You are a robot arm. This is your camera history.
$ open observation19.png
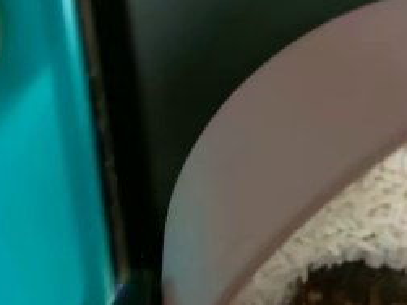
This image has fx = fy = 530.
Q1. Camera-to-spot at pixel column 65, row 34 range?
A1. 20.4 cm

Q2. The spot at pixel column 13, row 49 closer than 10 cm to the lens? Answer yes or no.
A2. no

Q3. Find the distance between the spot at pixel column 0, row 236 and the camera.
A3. 23.3 cm

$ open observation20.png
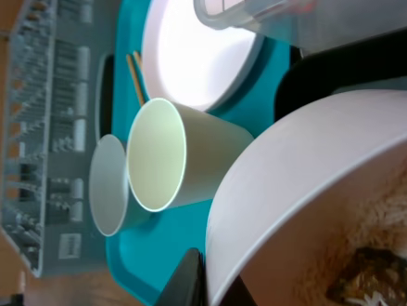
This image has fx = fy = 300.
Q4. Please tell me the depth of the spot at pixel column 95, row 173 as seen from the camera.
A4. 40.2 cm

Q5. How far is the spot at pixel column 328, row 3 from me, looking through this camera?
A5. 11.8 cm

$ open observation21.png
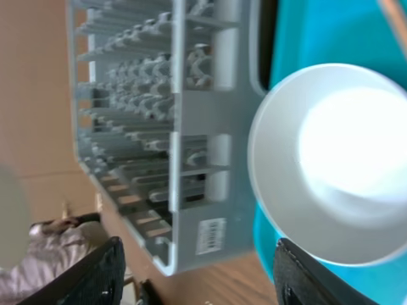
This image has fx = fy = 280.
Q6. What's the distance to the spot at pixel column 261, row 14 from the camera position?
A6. 22.0 cm

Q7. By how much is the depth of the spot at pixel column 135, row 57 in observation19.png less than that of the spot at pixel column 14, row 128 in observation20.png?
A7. 57.1 cm

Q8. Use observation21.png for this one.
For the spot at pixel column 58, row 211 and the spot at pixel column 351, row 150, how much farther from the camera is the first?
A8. 64.8 cm

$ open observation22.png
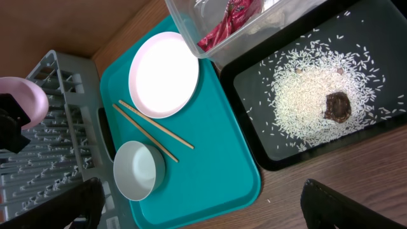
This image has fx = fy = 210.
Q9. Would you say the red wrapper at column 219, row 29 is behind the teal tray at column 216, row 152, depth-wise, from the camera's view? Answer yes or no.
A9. no

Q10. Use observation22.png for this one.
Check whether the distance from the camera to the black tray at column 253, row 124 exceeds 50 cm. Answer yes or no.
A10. no

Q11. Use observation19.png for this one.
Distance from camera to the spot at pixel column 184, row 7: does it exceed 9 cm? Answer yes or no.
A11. yes

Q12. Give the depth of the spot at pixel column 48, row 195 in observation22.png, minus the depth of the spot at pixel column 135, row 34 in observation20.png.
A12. 17.6 cm

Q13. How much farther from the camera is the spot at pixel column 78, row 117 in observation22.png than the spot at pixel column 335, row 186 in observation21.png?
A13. 26.3 cm

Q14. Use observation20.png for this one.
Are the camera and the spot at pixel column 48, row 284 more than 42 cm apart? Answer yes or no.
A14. yes

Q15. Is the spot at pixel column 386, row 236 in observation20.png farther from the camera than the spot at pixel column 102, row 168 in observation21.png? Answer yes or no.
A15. no

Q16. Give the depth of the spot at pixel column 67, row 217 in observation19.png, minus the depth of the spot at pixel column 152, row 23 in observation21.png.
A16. -18.2 cm

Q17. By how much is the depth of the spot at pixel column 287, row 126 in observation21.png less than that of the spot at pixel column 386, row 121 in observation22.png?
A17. 5.7 cm

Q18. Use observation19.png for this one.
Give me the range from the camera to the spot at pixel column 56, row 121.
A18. 21.8 cm

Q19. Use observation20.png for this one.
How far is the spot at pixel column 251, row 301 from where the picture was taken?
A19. 6.2 cm

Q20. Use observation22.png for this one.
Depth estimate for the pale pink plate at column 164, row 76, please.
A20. 45.4 cm

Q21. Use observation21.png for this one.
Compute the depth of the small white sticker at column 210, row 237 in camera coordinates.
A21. 24.5 cm

